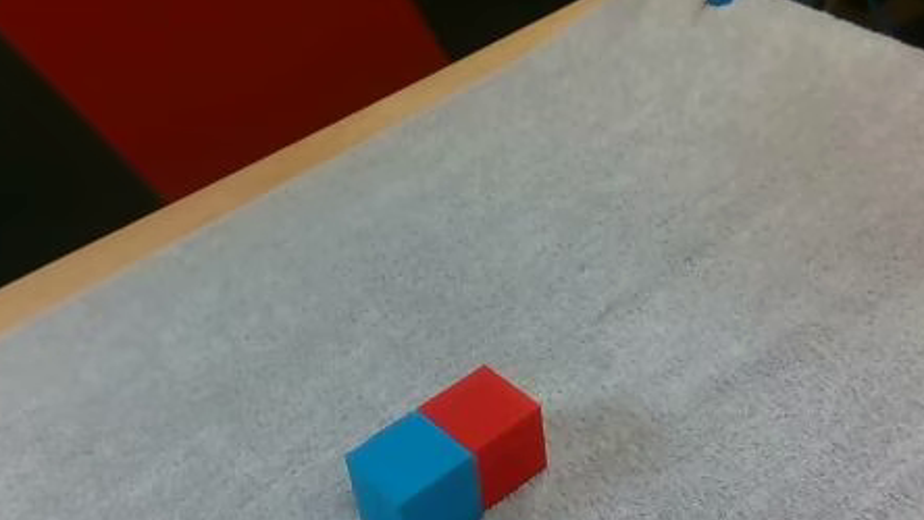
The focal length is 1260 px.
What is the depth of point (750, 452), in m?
0.540
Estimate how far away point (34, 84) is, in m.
0.917
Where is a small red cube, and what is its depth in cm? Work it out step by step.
Position in the image: (494, 419)
Edges: (460, 379), (527, 480)
Apparent size = sqrt((527 - 460)^2 + (480 - 379)^2) = 121 px
Physical size: about 5.1 cm
Depth = focal length * physical size / apparent size = 1260 * 5.1 / 121 = 53.1 cm
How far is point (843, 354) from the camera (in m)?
0.577
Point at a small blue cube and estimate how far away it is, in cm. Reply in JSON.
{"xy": [415, 481], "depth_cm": 49.4}
